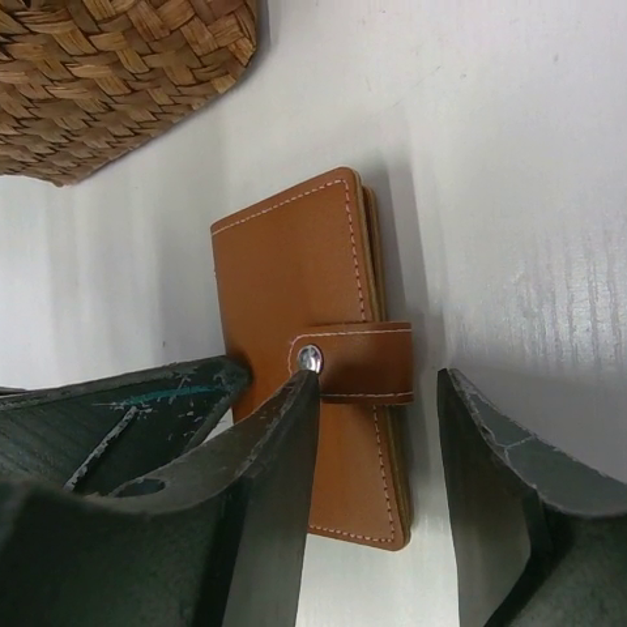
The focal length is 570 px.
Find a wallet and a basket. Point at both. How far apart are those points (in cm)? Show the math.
Wallet: at (294, 247), depth ~ 17.0 cm
Basket: at (29, 85), depth ~ 18.4 cm
Difference across the image ~ 10.6 cm
Depth difference = 18.4 - 17.0 = 1.4 cm
Total distance = sqrt(difference across the image**2 + depth difference**2) = sqrt(10.6**2 + 1.4**2) = 10.7 cm
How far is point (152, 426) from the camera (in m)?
0.179
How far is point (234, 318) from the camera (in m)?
0.194
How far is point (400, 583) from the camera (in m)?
0.167
